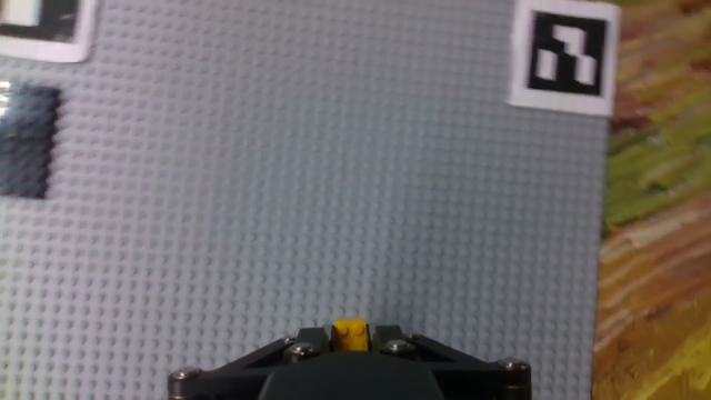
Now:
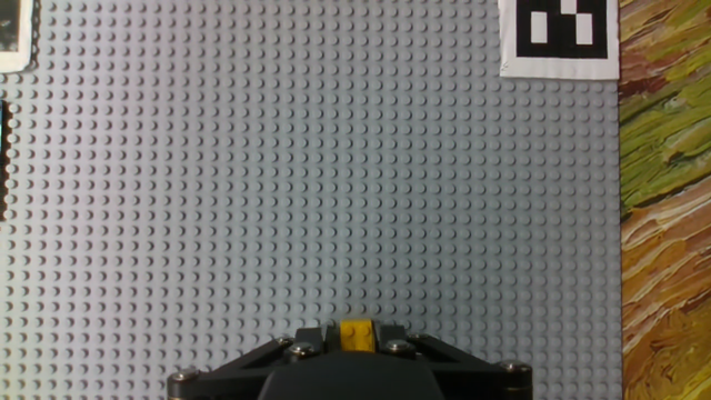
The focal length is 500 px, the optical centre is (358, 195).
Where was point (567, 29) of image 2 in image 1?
[570, 68]
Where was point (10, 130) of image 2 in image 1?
[59, 116]
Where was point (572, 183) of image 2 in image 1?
[562, 202]
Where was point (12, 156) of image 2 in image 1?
[58, 141]
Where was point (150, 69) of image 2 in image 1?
[197, 71]
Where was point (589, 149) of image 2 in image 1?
[579, 173]
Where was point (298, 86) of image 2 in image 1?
[330, 97]
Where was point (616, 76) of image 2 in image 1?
[608, 112]
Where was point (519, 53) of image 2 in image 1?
[528, 86]
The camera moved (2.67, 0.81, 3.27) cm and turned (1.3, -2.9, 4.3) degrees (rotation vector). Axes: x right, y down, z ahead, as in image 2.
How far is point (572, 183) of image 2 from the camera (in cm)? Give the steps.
Match in image 1: (562, 202)
Lens distortion: small
Corrected for the turn = (562, 202) rotated by (-1.3, 2.9, -4.3) degrees = (593, 197)
Parallax in x = 593 - 572 = 21 px
Pixels from centre = 593 - 358 = 235 px
Depth = (focal length * move right - pixels from centre * move ahead) / parallax = (500 * 2.67 - 235 * 3.27) / 21 = (1335 - 768.45) / 21 = 566.55 / 21 = 27.0 cm
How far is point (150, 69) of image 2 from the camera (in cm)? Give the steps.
Match in image 1: (197, 71)
Lens distortion: small
Corrected for the turn = (197, 71) rotated by (-1.3, 2.9, -4.3) degrees = (217, 96)
Parallax in x = 217 - 150 = 67 px
Pixels from centre = 217 - 358 = -141 px
Depth = (focal length * move right - pixels from centre * move ahead) / parallax = (500 * 2.67 - (-141) * 3.27) / 67 = (1335 - (-461.07)) / 67 = 1796.07 / 67 = 26.8 cm
